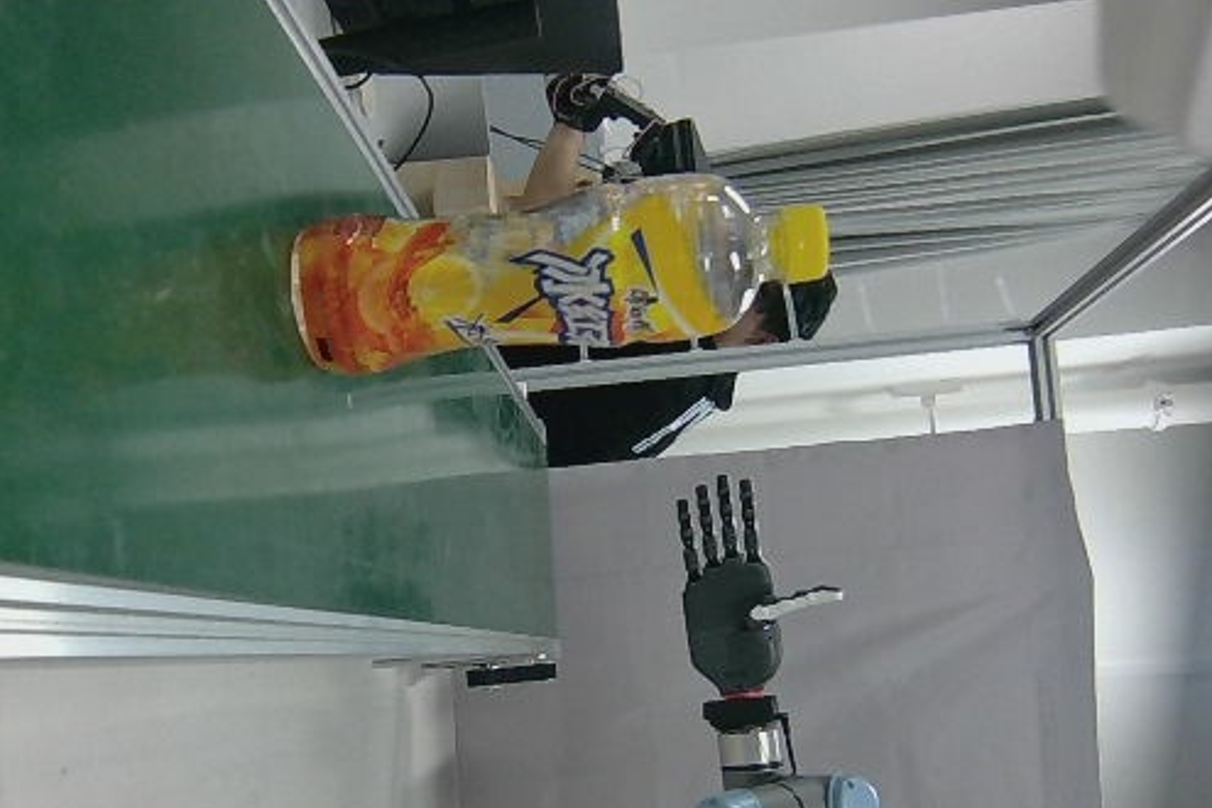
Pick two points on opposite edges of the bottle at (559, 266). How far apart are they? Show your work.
Real size ≈ 5.6 cm
Edge pixels: (552, 205), (570, 343)
Size in the image = sqrt((570 - 552)^2 + (343 - 205)^2) = 139 px
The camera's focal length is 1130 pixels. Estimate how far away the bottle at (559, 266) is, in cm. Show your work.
Distance from the camera = focal length * real size / size in the image = 1130 * 5.6 / 139 = 45.5 cm
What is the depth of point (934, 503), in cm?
165.2
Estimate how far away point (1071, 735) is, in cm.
160.3
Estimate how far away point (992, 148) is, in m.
2.571
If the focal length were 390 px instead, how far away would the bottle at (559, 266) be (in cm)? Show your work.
Distance from the camera = focal length * real size / size in the image = 390 * 5.6 / 139 = 15.7 cm
